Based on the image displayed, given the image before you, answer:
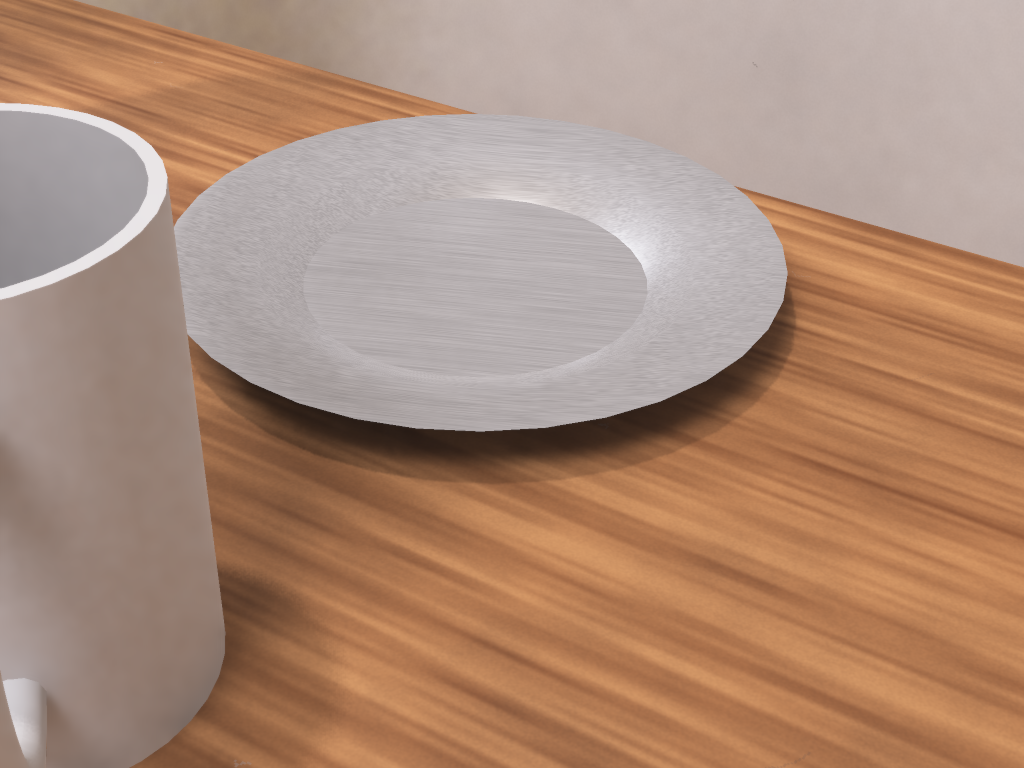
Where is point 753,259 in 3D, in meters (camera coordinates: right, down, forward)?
(0.065, -0.034, 0.404)

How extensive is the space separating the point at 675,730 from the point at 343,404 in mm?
111

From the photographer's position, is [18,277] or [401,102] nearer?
[18,277]

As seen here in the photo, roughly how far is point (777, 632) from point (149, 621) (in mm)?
126

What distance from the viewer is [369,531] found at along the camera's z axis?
0.330 metres

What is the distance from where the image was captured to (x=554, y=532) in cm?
33.1

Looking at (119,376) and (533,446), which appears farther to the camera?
(533,446)

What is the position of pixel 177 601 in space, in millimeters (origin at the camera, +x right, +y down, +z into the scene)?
(-60, 39, 268)

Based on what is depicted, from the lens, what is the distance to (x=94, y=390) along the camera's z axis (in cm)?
23.1

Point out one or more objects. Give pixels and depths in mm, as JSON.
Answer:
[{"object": "plate", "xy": [476, 272], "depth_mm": 414}]

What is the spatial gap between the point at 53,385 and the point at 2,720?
4.9 centimetres

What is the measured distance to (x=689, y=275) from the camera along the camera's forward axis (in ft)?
1.326

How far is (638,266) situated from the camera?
41.8 cm

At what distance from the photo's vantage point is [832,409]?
1.216 ft

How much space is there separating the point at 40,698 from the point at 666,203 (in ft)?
0.803

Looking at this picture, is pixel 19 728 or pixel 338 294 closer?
pixel 19 728

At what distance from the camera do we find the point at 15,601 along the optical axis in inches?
9.54

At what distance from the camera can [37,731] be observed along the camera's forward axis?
0.807ft
